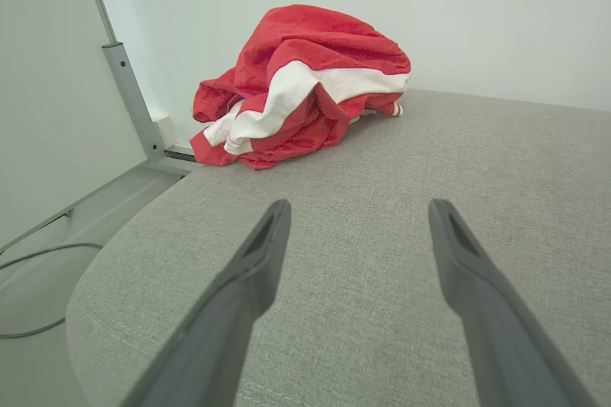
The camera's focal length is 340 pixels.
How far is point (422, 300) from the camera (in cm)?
22.8
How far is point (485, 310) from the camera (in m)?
0.071
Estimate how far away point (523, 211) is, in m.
0.278
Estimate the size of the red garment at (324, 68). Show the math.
Real size ≈ 25.3 cm
Edge pixels: (194, 116), (395, 43)
Size in the image = sqrt((395 - 194)^2 + (116 - 43)^2) = 214 px
